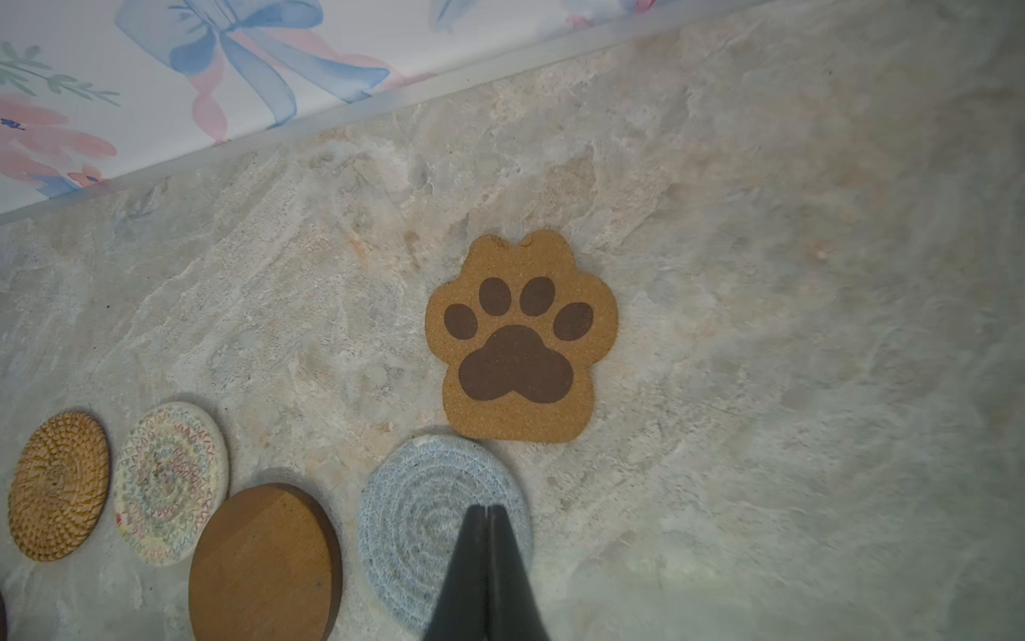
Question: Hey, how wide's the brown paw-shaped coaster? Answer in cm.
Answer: ~11.6 cm.

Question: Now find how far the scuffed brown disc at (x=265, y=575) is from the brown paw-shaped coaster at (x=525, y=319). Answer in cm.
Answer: ~22.1 cm.

